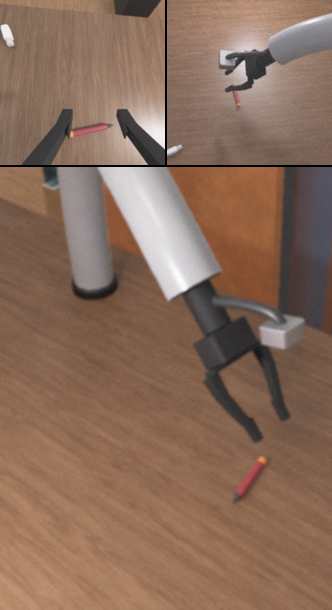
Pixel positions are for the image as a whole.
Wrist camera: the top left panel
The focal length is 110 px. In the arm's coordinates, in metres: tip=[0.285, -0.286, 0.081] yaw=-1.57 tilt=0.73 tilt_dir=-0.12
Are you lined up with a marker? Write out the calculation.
Marker: at (89, 129)
Going straight down, the gripper lands at: (84, 115)
Offset right in the image ~ 0.009 m
Offset up in the image ~ -0.027 m
Image right, in the arm's axes = (cos(yaw), sin(yaw)) = (cos(-1.57), sin(-1.57)) = (0.001, -1.000)
Image up, in the arm's axes = (-sin(yaw), cos(yaw)) = (1.000, 0.001)
Move = offset right * image right + offset up * image up = 0.009 * (0.001, -1.000) + (-0.027) * (1.000, 0.001) = (-0.027, -0.009) m
Goal = tip + move = (0.285, -0.286) + (-0.027, -0.009) = (0.258, -0.295) m
Length of the move = sqrt((-0.027)**2 + (-0.009)**2) = 0.028 m
Lined up (within 0.02 m)? 0.028 >= 0.02, so no
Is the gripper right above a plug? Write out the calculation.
Plug: at (7, 35)
Going straight down, the gripper lands at: (84, 115)
Offset right in the image ~ -0.162 m
Offset up in the image ~ 0.162 m
Image right, in the arm's axes = (cos(yaw), sin(yaw)) = (cos(-1.57), sin(-1.57)) = (0.001, -1.000)
Image up, in the arm's axes = (-sin(yaw), cos(yaw)) = (1.000, 0.001)
Move = offset right * image right + offset up * image up = -0.162 * (0.001, -1.000) + 0.162 * (1.000, 0.001) = (0.162, 0.162) m
Goal = tip + move = (0.285, -0.286) + (0.162, 0.162) = (0.447, -0.124) m
Length of the move = sqrt(0.162**2 + 0.162**2) = 0.229 m
Lined up (within 0.02 m)? 0.229 >= 0.02, so no
